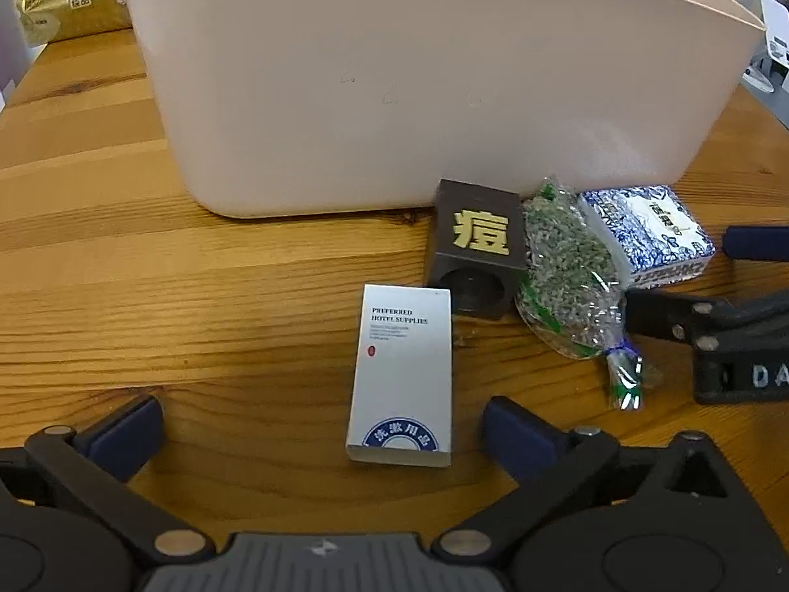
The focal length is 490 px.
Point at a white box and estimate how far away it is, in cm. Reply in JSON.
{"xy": [401, 393], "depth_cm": 14.4}
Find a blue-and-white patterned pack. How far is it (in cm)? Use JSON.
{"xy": [657, 243], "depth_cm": 17.5}
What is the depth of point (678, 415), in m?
0.15
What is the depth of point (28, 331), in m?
0.17
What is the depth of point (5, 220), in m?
0.21
